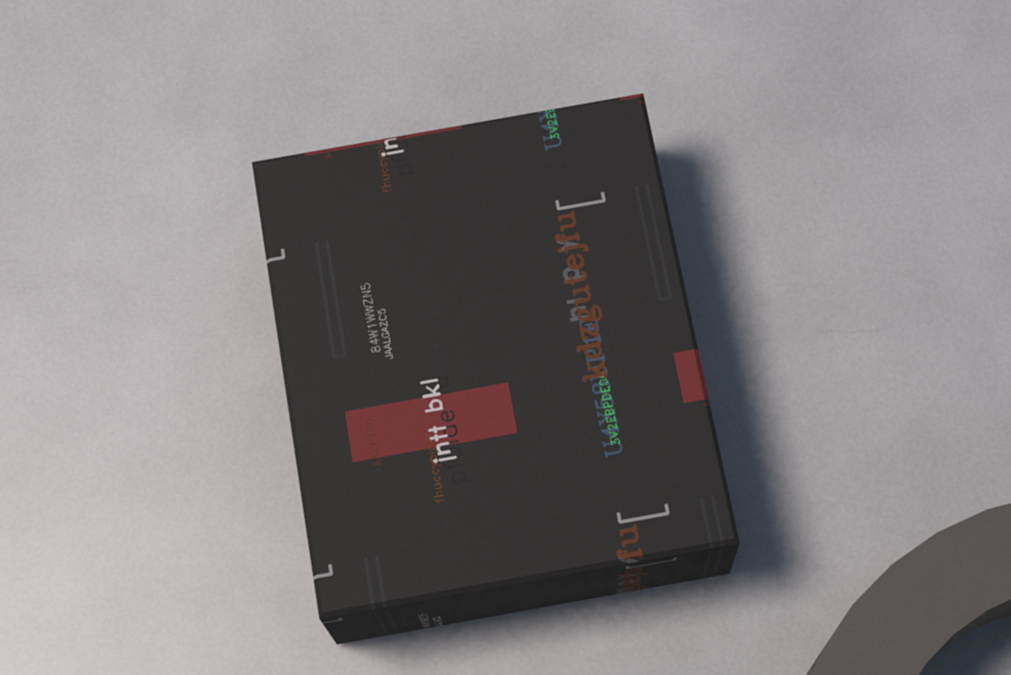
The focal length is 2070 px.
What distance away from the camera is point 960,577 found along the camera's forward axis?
0.336m

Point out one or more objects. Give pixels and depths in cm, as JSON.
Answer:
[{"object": "box", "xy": [491, 371], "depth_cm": 34.7}]

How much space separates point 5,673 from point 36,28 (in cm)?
12.4

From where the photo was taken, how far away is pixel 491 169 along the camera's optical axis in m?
0.359

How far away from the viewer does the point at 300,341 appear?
0.350 m

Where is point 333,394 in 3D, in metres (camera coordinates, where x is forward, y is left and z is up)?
(0.347, 0.029, -0.009)

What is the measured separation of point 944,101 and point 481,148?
92mm

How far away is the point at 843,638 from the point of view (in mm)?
334

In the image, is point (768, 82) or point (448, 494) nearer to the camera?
point (448, 494)

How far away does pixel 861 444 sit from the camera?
14.51 inches

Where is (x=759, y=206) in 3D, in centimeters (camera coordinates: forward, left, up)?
(38.3, -4.7, 2.4)

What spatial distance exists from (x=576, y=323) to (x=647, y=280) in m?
0.014

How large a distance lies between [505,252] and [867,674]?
0.303ft

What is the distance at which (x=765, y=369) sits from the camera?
14.70 inches

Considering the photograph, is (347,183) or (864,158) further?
(864,158)

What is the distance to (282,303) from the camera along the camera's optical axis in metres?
0.352

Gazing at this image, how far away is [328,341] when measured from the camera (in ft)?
1.148
